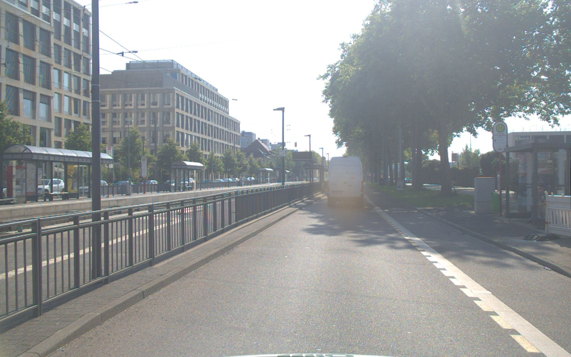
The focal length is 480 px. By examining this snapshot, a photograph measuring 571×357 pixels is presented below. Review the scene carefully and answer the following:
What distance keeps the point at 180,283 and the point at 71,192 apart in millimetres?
27310

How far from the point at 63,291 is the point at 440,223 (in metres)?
14.1

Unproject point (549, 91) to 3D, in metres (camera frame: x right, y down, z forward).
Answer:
(18.81, -5.80, 34.86)

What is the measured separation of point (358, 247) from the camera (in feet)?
34.3

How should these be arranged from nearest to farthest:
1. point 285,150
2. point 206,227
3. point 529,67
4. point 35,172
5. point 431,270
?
point 431,270 → point 206,227 → point 285,150 → point 35,172 → point 529,67

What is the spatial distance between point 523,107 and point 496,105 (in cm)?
420

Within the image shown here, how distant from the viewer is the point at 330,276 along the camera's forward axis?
753cm

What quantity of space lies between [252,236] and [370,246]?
311cm

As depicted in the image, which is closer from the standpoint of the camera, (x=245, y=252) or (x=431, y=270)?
(x=431, y=270)

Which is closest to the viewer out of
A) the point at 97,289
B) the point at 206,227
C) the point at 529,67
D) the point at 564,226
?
the point at 97,289

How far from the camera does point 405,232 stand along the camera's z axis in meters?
14.0

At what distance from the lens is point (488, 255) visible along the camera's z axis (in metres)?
10.1

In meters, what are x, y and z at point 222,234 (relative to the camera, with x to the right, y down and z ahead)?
(-1.65, 1.36, 11.61)

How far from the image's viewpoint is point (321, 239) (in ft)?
39.6

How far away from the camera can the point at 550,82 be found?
32.3m

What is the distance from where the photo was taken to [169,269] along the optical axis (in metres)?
7.30

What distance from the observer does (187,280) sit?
6998mm

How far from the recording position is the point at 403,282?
7.25 metres

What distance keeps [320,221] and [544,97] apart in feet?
86.4

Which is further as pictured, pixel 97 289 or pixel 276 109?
pixel 276 109

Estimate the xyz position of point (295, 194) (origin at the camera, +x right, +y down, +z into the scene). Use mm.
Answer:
(319, 1007, 26890)

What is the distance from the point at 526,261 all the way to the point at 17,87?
5581 centimetres

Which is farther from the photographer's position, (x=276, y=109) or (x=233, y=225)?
(x=276, y=109)
